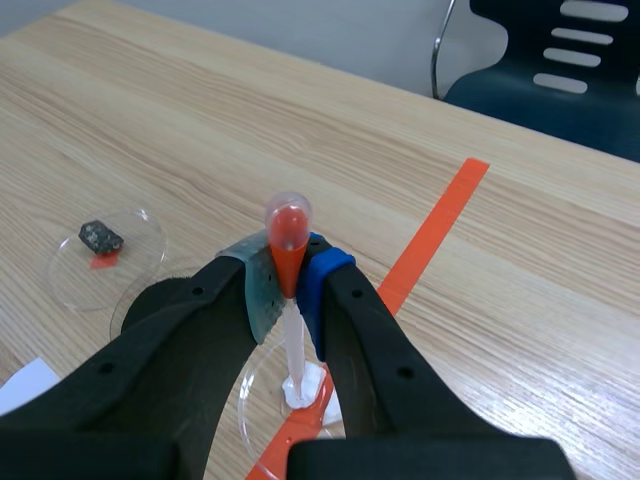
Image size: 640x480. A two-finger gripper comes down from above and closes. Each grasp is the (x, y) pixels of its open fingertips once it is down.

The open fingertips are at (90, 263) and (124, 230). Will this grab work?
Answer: Yes

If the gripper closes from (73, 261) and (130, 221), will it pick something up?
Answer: Yes

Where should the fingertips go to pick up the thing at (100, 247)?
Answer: [[84, 264], [124, 226]]

